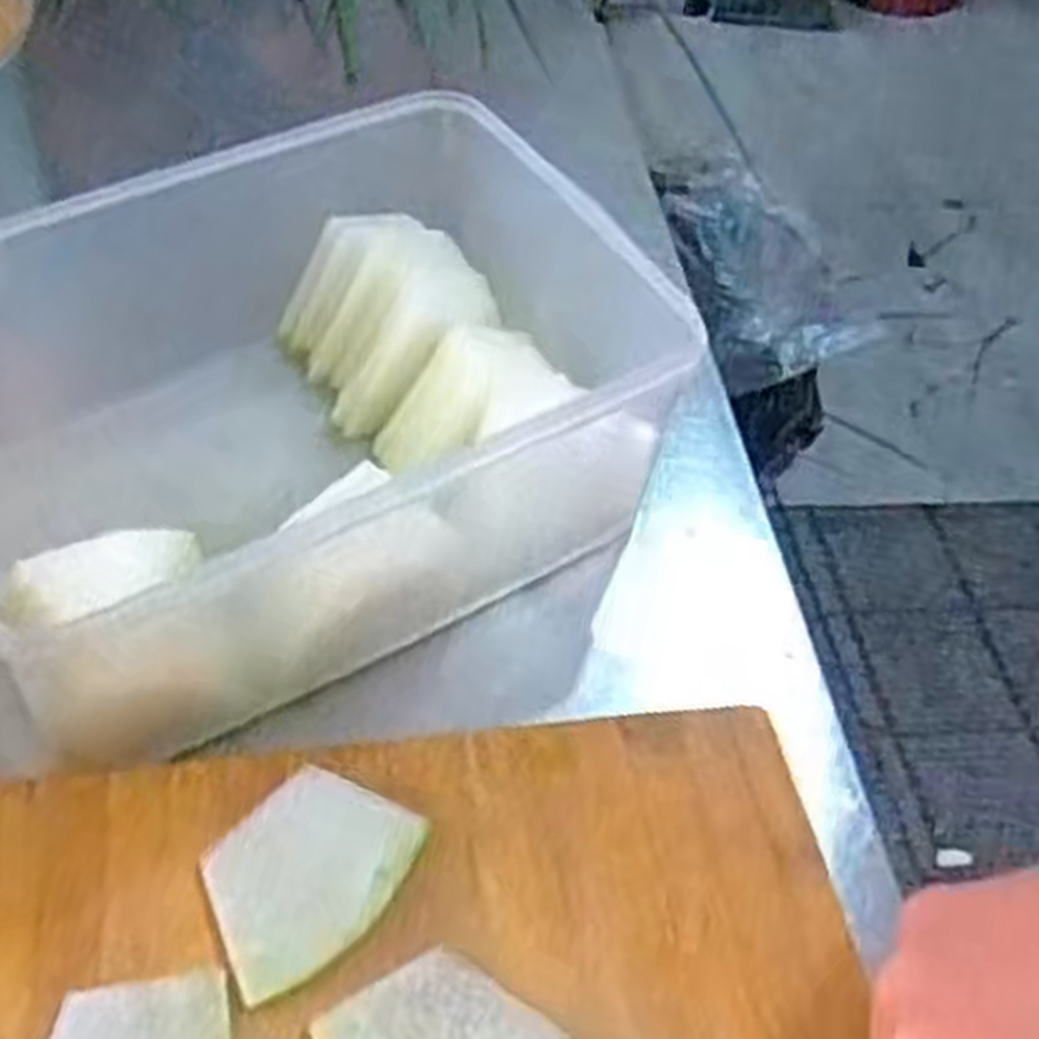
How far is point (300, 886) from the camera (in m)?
0.400
